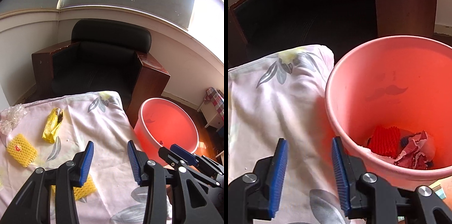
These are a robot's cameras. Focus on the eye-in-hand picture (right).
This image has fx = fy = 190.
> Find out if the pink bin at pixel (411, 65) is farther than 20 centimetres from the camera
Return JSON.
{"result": true}
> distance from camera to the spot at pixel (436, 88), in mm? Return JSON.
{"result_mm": 302}
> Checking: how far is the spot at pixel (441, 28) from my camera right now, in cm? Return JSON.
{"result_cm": 111.3}
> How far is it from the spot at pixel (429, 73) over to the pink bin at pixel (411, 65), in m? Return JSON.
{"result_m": 0.036}
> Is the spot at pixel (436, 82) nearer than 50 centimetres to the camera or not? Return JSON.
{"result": true}
